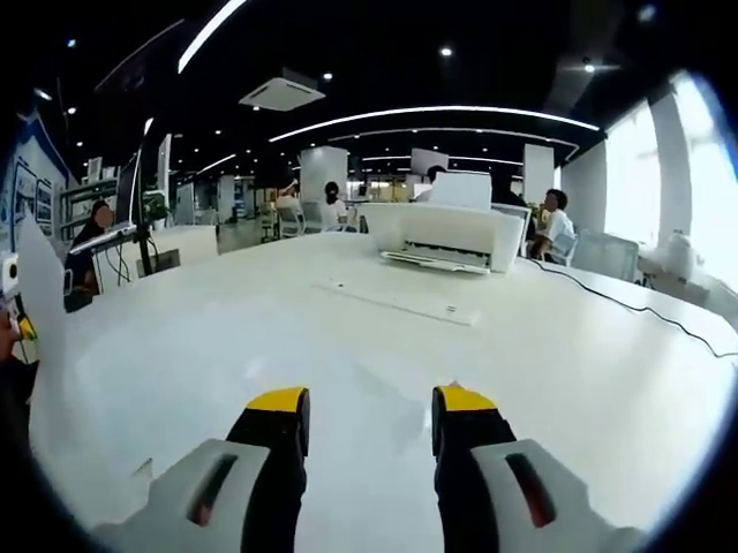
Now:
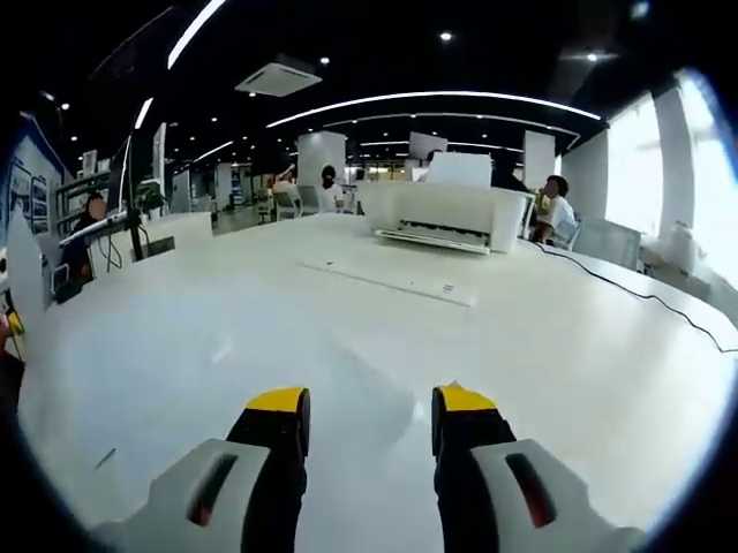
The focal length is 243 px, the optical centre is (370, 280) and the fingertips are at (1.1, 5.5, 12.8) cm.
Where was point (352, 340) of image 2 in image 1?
[361, 358]
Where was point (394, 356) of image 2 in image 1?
[402, 373]
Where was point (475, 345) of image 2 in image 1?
[476, 361]
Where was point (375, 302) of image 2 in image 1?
[382, 323]
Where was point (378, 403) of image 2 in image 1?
[385, 416]
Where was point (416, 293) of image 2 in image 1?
[421, 314]
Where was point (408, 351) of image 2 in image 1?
[414, 369]
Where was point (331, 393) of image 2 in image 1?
[340, 406]
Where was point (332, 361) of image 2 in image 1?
[341, 377]
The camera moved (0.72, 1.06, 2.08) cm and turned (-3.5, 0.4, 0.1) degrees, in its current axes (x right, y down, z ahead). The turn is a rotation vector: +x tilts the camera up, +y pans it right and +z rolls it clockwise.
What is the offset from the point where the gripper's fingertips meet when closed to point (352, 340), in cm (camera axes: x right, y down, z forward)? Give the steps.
In image 1: (361, 358)
Lens distortion: small
With the camera's turn undone = (361, 358) rotated by (3.5, -0.4, -0.1) degrees = (360, 342)
Shift in x = 360 − 352 = 8 px, too small to triangulate
Depth by eye ≈ 20.8 cm
Right of the camera ≈ -1.6 cm
Down from the camera ≈ 5.3 cm
From the fingertips = (right, down, depth) − fingertips = (-1.6, 5.3, 20.8) − (1.1, 5.5, 12.8) = (-2.7, -0.2, 8.0) cm
If I closed now, would that point be between the fingertips? no
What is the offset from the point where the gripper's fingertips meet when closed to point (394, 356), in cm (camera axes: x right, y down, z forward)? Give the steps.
In image 1: (402, 373)
Lens distortion: small
With the camera's turn undone = (402, 373) rotated by (3.5, -0.4, -0.1) degrees = (400, 356)
Shift in x = 400 − 394 = 6 px, too small to triangulate
Depth by eye ≈ 18.9 cm
Right of the camera ≈ 2.0 cm
Down from the camera ≈ 6.2 cm
From the fingertips = (right, down, depth) − fingertips = (2.0, 6.2, 18.9) − (1.1, 5.5, 12.8) = (0.9, 0.7, 6.1) cm
If I closed now, would that point be between the fingertips? no
